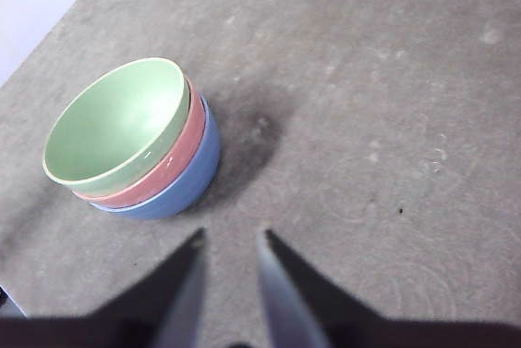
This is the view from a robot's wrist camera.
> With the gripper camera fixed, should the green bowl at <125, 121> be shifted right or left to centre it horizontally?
Right
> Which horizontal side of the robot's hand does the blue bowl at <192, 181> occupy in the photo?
Left
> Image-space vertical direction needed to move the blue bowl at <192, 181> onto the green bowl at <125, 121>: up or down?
Up
